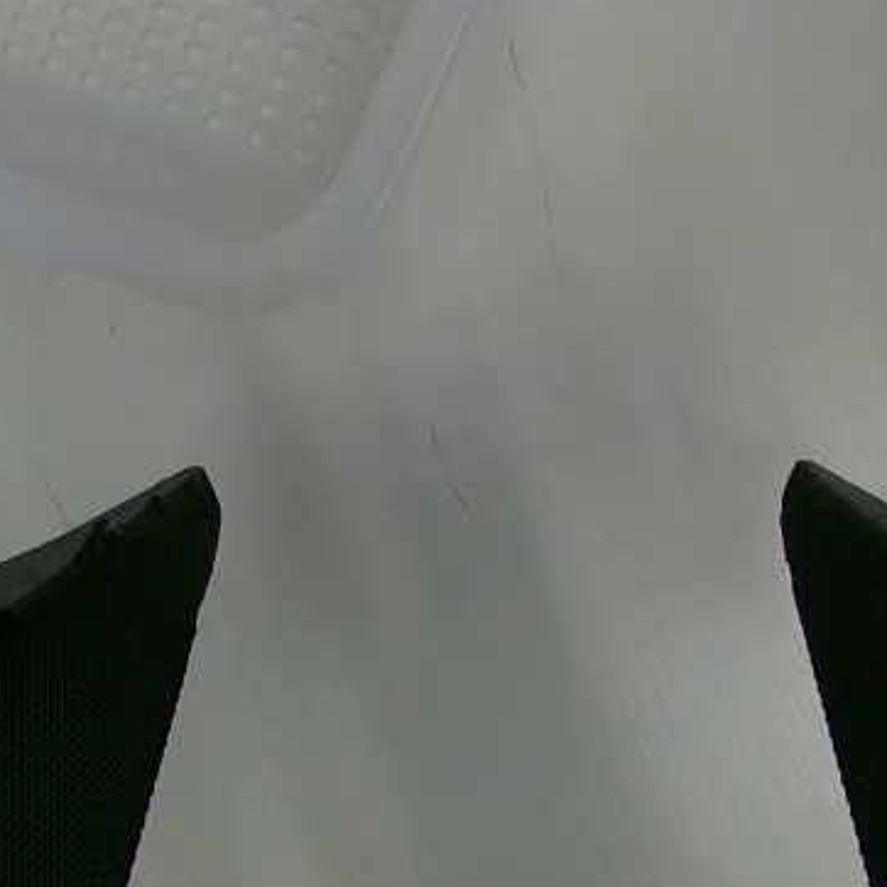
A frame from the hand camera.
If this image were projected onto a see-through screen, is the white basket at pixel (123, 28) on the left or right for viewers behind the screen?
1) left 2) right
2
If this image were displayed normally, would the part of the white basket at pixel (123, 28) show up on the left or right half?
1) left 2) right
1
